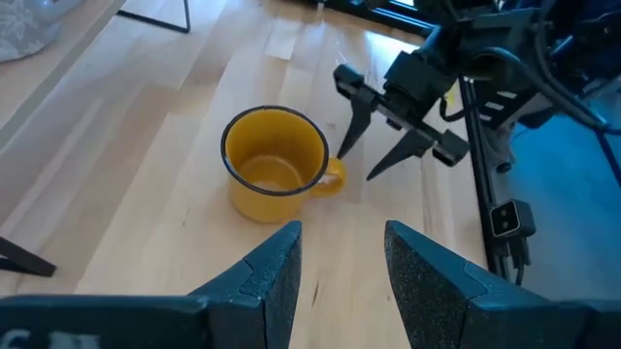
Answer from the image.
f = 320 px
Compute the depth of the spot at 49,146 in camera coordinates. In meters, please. 0.375 meters
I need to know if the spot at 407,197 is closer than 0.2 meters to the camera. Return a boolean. false
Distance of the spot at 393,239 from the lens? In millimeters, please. 96 millimeters
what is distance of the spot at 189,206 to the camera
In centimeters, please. 37.9 centimeters
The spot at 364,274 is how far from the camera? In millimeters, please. 387 millimeters
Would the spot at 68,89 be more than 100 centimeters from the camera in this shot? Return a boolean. false
